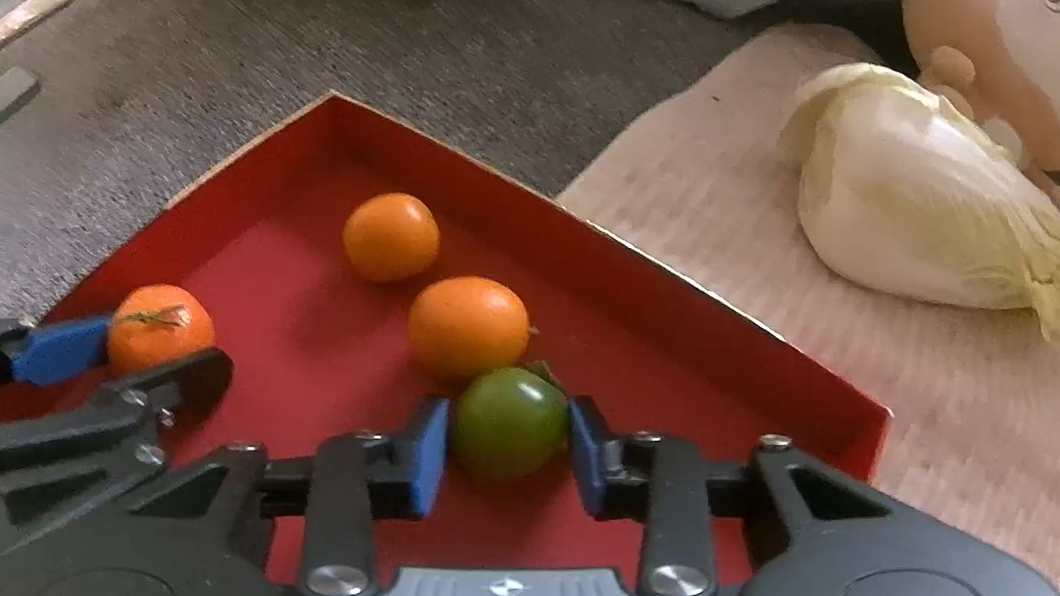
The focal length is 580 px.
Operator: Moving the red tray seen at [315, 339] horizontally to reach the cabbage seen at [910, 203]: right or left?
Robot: right
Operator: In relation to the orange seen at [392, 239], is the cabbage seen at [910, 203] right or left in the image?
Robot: right
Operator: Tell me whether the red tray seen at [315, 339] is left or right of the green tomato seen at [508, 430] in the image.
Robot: left
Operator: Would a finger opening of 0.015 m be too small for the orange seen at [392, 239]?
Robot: Yes.
